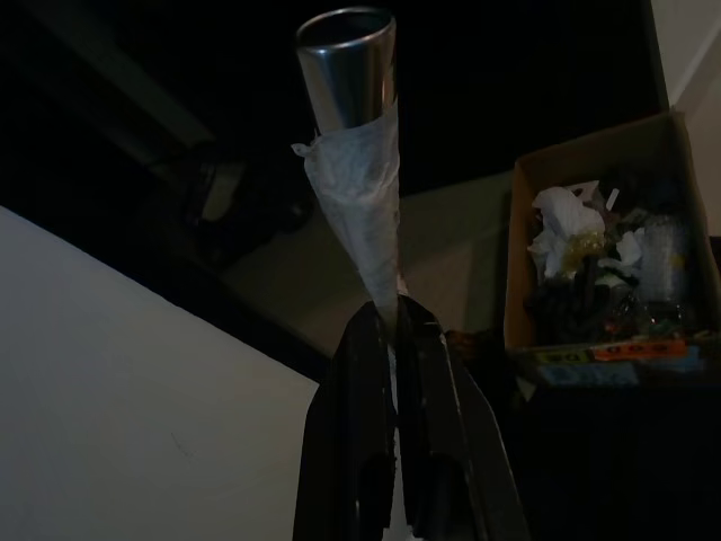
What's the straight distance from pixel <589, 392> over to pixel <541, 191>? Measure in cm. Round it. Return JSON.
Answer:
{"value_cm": 38}
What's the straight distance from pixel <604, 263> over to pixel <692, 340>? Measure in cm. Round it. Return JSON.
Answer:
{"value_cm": 18}
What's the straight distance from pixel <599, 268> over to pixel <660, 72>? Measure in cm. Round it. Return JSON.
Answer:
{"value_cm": 36}
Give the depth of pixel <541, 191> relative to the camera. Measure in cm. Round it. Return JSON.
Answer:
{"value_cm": 86}
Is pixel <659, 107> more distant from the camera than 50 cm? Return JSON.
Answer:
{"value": true}
